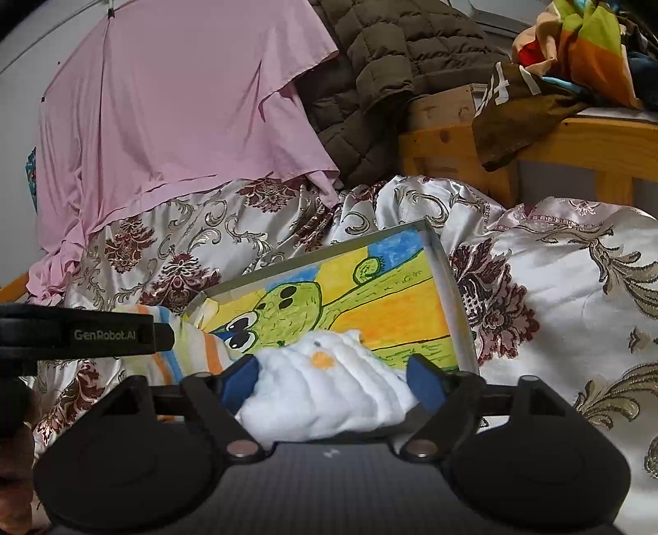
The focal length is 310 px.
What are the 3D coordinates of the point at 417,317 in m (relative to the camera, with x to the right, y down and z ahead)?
(0.074, 0.027, 0.261)

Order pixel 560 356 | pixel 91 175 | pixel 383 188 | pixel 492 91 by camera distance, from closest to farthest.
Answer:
pixel 560 356 < pixel 492 91 < pixel 383 188 < pixel 91 175

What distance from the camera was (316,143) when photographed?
2.180 feet

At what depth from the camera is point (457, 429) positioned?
6.3 centimetres

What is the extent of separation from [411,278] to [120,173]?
102.9 cm

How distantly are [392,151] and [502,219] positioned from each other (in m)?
0.377

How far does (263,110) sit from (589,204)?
71.9 cm

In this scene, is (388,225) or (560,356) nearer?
(560,356)

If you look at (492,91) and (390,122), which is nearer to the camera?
(492,91)

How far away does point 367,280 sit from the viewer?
1.125 feet

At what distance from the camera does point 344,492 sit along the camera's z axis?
0.044 m

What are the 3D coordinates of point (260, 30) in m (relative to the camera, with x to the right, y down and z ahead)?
(-0.254, -0.899, 0.771)

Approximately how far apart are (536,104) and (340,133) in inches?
18.62

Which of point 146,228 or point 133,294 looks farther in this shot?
point 146,228

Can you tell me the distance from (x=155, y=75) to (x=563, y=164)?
3.826 feet

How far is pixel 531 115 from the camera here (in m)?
0.259

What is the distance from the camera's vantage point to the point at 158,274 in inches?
19.52

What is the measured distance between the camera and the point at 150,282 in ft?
1.575

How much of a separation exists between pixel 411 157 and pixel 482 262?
41.6 cm

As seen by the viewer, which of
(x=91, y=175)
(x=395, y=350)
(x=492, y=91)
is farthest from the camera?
(x=91, y=175)

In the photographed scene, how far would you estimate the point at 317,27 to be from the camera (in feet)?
1.778

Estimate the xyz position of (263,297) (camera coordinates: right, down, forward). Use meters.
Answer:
(-0.096, 0.016, 0.413)

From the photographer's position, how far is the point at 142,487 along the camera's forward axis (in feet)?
0.121
